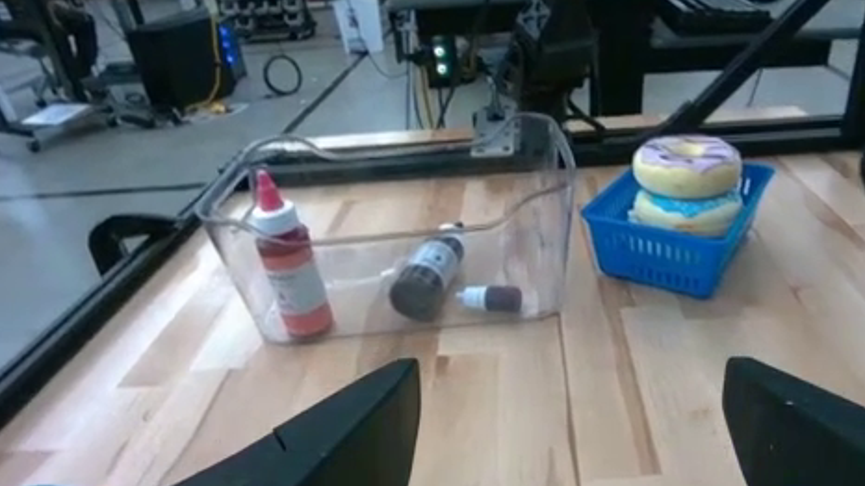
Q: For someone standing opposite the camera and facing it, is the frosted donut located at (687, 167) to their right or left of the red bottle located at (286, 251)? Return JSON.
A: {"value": "left"}
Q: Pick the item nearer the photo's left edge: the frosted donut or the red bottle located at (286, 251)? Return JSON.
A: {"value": "the red bottle"}
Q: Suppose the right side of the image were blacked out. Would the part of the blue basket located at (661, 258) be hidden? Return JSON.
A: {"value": "yes"}
